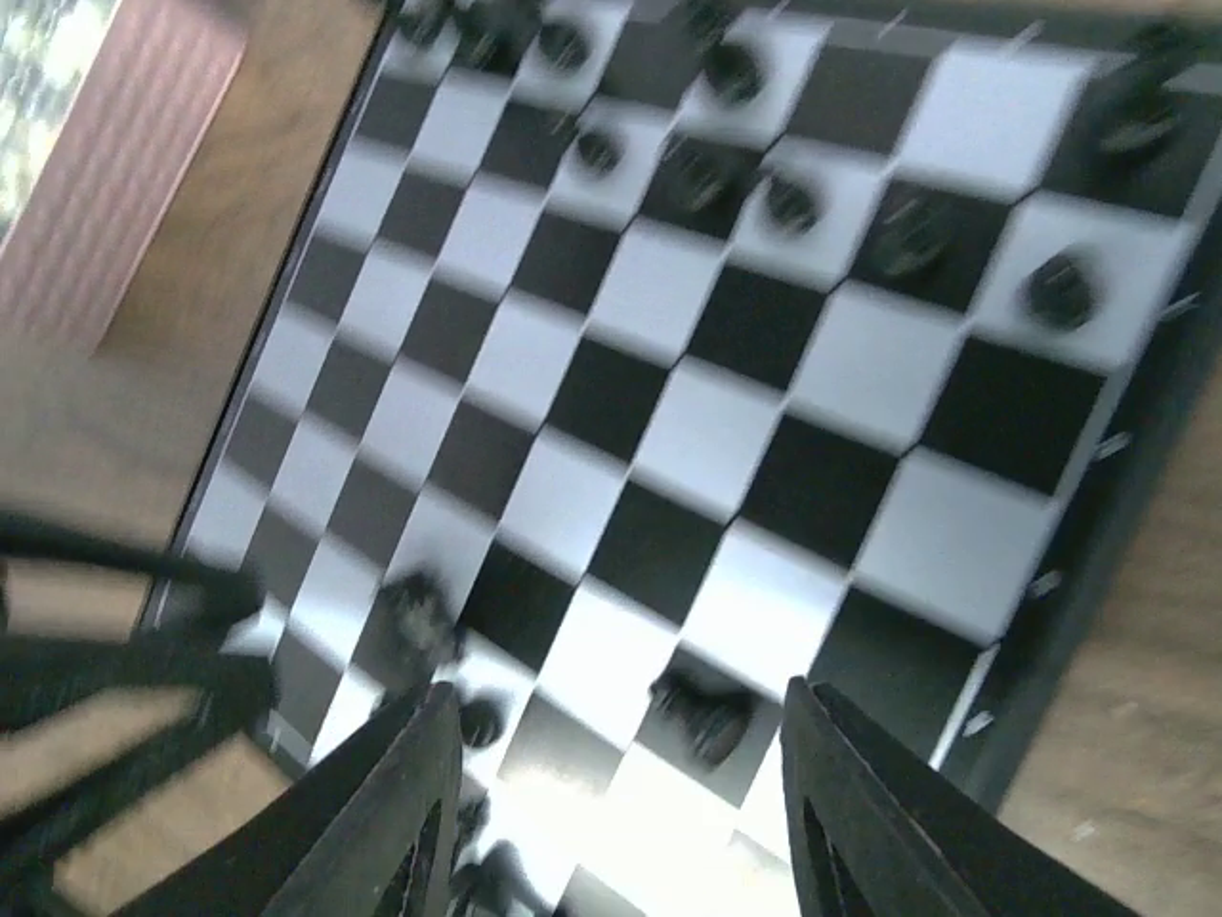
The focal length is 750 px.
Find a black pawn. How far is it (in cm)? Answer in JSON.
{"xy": [1058, 287], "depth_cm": 15.8}
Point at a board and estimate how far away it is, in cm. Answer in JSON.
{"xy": [669, 434], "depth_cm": 19.8}
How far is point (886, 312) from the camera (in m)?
0.178
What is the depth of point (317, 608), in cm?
24.6
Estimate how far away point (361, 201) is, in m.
0.265
